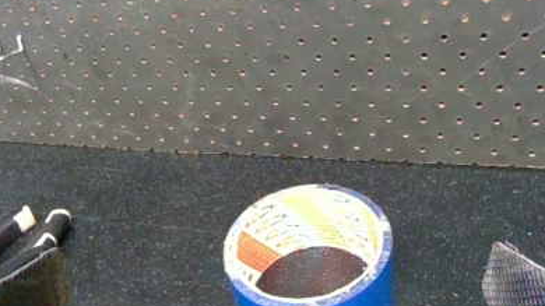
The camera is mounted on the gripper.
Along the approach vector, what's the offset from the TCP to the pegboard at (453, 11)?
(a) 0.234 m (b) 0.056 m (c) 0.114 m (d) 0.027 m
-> a
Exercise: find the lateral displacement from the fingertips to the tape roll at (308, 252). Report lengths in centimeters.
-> right: 1.1 cm
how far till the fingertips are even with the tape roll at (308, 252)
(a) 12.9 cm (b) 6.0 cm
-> a
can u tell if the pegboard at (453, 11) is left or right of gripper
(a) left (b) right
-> b
